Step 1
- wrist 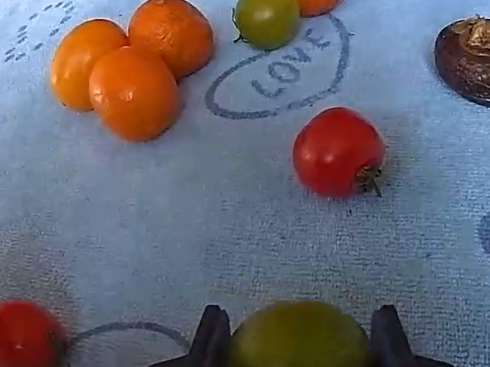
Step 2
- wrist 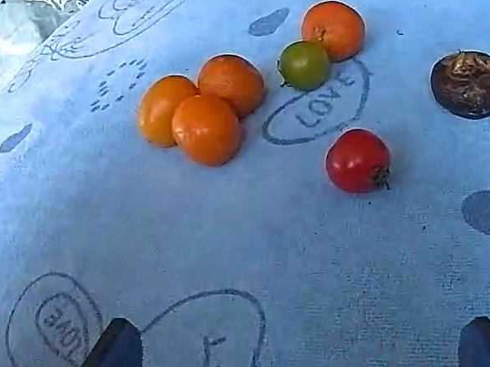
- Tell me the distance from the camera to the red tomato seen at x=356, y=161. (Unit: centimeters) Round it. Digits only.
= 22
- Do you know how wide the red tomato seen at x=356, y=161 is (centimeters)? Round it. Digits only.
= 3
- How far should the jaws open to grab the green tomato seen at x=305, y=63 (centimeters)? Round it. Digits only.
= 3
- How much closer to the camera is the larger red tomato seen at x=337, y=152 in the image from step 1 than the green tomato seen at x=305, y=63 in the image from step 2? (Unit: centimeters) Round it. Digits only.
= 13
